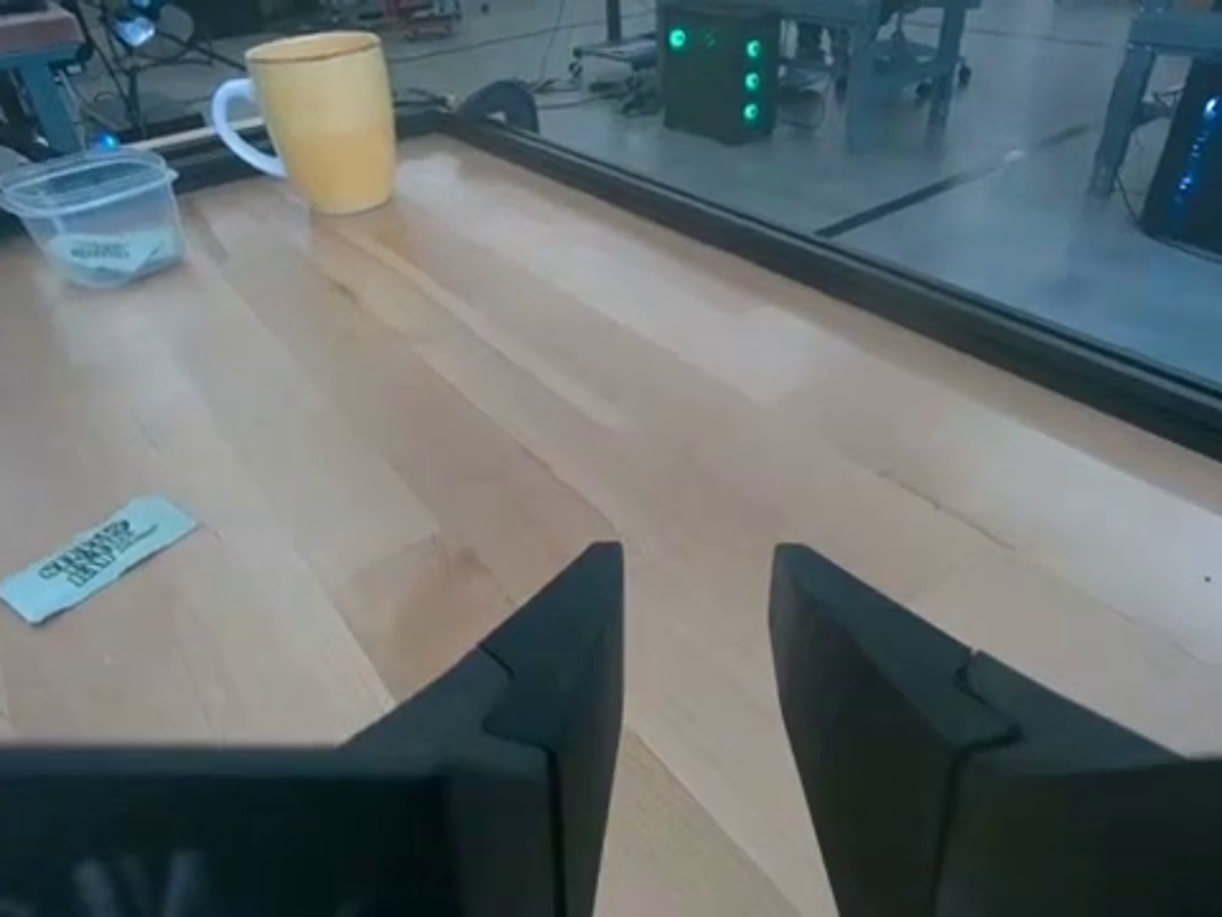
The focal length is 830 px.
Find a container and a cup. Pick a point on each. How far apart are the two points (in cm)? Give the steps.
Container: at (90, 199), depth ≈ 46.8 cm
Cup: at (316, 87), depth ≈ 51.4 cm
Difference across the image ≈ 14.1 cm
Depth difference = 51.4 - 46.8 = 4.6 cm
Total distance = sqrt(difference across the image^2 + depth difference^2) = sqrt(14.1^2 + 4.6^2) = 14.8 cm
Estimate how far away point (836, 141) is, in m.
3.413
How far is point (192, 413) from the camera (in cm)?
37.9
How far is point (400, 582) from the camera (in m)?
0.285
